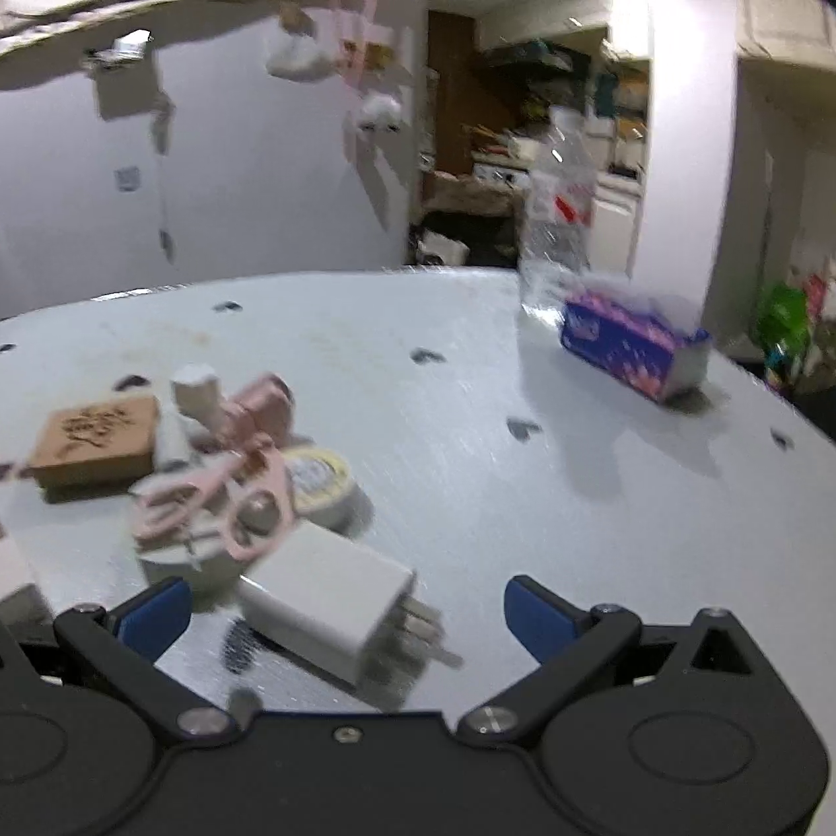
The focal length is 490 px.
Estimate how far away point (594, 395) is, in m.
0.341
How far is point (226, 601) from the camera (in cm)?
19.2
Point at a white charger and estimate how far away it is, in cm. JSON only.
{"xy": [325, 597], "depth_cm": 16.1}
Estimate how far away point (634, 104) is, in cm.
140.3
